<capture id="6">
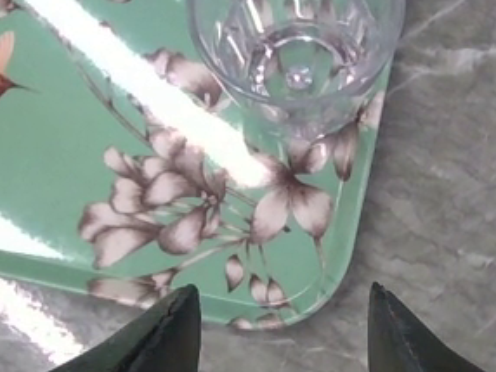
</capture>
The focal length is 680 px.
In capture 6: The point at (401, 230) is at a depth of 13.2 in.
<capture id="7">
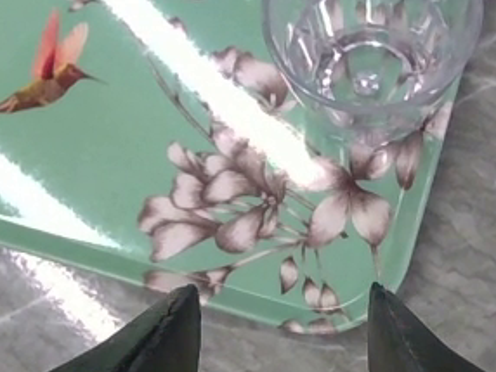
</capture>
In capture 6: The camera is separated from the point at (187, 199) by 13.6 in.
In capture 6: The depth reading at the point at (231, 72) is 14.0 in.
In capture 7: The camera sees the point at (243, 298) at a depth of 13.1 in.
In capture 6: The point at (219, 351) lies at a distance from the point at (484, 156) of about 6.5 in.
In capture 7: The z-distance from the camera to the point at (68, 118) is 14.6 in.
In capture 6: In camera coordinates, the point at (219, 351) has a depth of 13.2 in.
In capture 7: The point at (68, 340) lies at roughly 13.9 in from the camera.
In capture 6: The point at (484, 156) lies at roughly 13.3 in from the camera.
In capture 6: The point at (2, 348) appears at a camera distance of 13.7 in.
